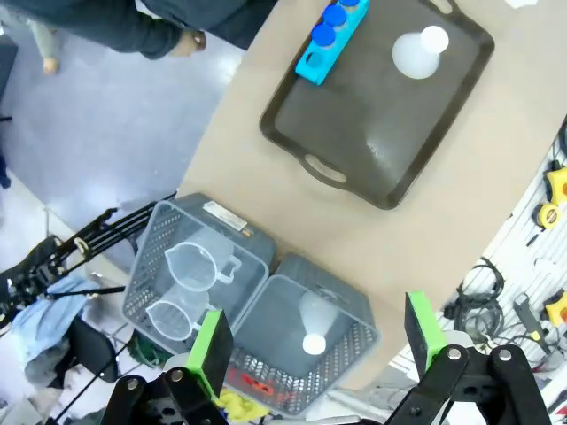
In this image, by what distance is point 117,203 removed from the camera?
1.739 m

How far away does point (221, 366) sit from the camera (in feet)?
0.389

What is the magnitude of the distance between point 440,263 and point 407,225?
11.2 centimetres

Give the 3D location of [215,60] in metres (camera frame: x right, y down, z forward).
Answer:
(-0.340, -0.761, 1.411)

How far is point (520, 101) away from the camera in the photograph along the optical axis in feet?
1.536

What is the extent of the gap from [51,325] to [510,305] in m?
2.136

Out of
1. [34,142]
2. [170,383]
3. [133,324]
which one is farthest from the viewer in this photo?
[34,142]

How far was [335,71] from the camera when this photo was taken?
0.518 meters

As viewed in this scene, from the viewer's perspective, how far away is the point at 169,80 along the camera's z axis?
1474mm

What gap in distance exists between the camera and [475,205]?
1.791 feet

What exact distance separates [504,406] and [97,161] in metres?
2.054

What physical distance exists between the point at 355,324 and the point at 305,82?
491mm

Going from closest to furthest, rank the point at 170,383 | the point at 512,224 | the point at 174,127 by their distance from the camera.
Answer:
the point at 170,383, the point at 512,224, the point at 174,127

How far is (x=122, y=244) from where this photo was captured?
1780mm

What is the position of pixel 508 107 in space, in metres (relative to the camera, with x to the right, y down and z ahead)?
(0.418, -0.207, 0.478)

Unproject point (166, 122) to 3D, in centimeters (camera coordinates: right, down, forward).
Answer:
(-61.7, -49.2, 154.5)

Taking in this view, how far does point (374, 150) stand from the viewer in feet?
1.803

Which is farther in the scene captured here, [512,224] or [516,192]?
[512,224]

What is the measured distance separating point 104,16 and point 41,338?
1.791 metres

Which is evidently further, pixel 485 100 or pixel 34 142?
pixel 34 142

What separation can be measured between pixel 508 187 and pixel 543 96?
0.206m

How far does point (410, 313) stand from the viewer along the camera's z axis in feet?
0.382

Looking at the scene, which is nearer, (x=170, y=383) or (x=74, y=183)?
(x=170, y=383)
